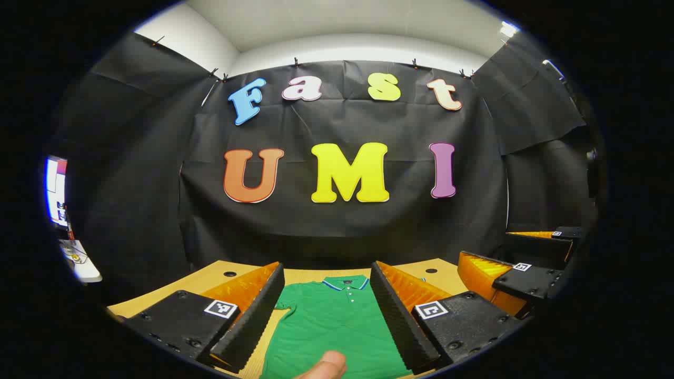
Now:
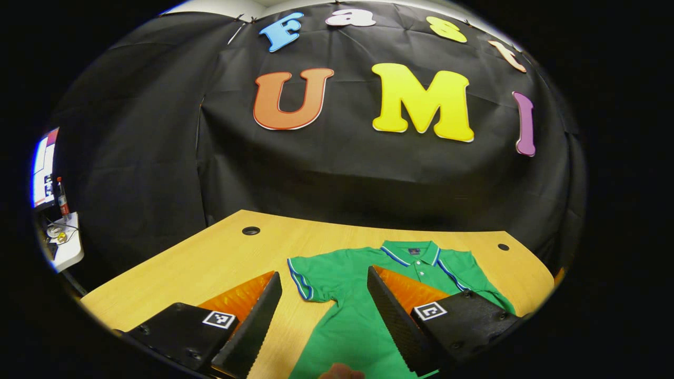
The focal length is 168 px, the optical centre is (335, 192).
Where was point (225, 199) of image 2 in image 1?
[203, 252]
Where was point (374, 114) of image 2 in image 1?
[312, 189]
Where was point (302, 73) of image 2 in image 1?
[260, 153]
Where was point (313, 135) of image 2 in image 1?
[269, 206]
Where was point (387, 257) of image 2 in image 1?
[326, 286]
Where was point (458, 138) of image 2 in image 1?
[376, 200]
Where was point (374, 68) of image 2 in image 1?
[312, 150]
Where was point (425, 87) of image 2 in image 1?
[350, 162]
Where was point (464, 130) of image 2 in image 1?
[380, 193]
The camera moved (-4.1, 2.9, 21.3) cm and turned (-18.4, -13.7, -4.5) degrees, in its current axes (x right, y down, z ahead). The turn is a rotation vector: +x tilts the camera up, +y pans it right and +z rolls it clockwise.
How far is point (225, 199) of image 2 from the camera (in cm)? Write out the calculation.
Same point in image 1: (203, 252)
Lens distortion: too large to triangulate
Depth by eye ≈ 61.6 cm
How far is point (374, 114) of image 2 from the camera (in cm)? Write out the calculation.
Same point in image 1: (312, 189)
Lens distortion: too large to triangulate
Depth by eye ≈ 43.8 cm
